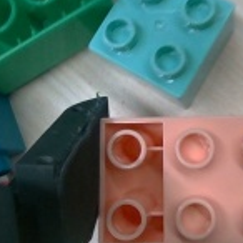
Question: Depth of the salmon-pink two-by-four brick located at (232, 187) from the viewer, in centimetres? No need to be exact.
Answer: 8 cm.

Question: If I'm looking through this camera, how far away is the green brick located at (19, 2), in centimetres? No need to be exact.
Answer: 11 cm.

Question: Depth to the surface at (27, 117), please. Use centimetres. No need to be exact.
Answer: 13 cm.

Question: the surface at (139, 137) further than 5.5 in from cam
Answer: No.

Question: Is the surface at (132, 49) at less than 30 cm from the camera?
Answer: Yes.

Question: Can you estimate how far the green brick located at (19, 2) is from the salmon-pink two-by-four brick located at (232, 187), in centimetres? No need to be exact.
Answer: 8 cm.

